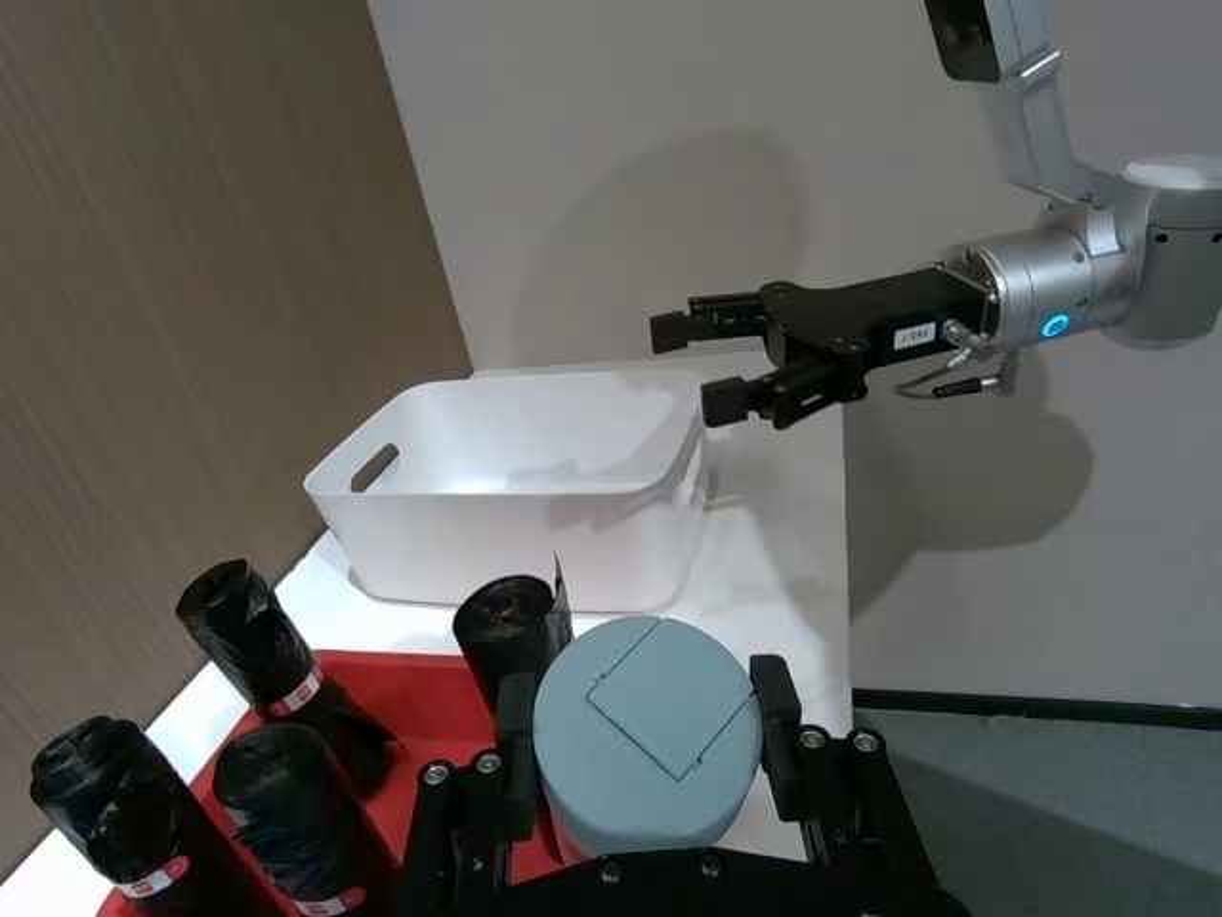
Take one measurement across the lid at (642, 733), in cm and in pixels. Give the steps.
True span ≈ 4.9 cm
Edges: (535, 743), (760, 724)
Span in the image = sqrt((760 - 535)^2 + (743 - 724)^2) = 226 px
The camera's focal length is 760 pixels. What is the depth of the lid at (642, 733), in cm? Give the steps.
Depth = focal length * true span / span in the image = 760 * 4.9 / 226 = 16.5 cm
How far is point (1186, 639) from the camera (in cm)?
108.0
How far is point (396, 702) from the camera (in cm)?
47.2
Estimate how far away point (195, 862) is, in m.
0.34
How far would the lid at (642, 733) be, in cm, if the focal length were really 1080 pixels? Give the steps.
Depth = focal length * true span / span in the image = 1080 * 4.9 / 226 = 23.4 cm
